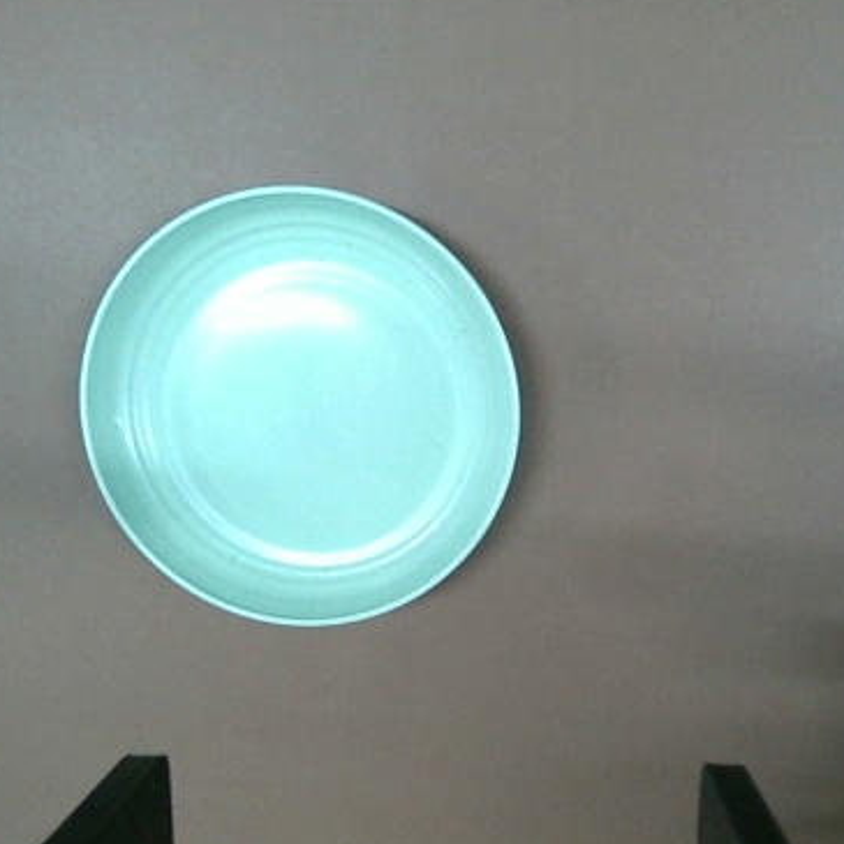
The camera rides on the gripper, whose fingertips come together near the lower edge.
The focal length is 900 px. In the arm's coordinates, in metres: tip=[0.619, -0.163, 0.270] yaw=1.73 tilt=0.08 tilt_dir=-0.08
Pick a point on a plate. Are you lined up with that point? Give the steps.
Plate: pixel (304, 401)
Spot straight below the gripper: (480, 523)
Error right in the image: about -0.081 m
Error up in the image: about 0.056 m
Image right, in the arm's axes = (cos(yaw), sin(yaw)) = (cos(1.73), sin(1.73)) = (-0.159, 0.987)
Image up, in the arm's axes = (-sin(yaw), cos(yaw)) = (-0.987, -0.159)
Move = error right * image right + error up * image up = -0.081 * (-0.159, 0.987) + 0.056 * (-0.987, -0.159) = (-0.042, -0.089) m
Target = tip + move = (0.619, -0.163) + (-0.042, -0.089) = (0.577, -0.252) m
Length of the move = sqrt((-0.042)^2 + (-0.089)^2) = 0.098 m
Lined up (within 0.02 m)? 0.098 >= 0.02, so no
